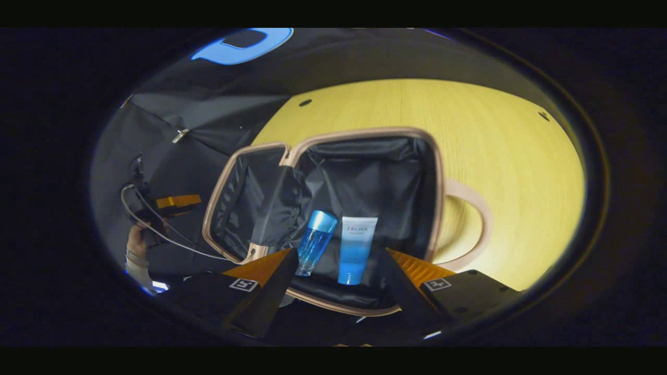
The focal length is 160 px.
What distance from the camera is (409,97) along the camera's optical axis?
309mm

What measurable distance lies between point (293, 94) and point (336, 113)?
31.0cm

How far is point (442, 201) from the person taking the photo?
0.148m

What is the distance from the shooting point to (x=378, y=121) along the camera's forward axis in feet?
1.045

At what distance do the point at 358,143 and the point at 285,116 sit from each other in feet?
1.380

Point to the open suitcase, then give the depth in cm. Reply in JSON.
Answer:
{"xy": [438, 177], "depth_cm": 15.6}

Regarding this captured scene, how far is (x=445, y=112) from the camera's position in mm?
251

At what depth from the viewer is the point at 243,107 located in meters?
0.438

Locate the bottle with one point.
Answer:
(315, 241)

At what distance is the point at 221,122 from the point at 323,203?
0.635 m

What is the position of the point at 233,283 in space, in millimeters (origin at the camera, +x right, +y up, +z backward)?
(-60, -56, -64)

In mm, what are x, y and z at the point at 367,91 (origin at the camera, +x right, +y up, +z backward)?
(112, 409, -383)

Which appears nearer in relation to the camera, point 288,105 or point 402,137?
point 402,137

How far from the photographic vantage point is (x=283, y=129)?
45.8cm

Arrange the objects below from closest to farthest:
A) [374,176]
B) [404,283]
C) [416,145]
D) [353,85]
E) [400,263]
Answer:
1. [404,283]
2. [400,263]
3. [416,145]
4. [374,176]
5. [353,85]

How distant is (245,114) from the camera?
19.32 inches

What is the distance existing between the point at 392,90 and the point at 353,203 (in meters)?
0.443

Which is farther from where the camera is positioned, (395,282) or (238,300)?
(395,282)

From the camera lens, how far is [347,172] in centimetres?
27.4
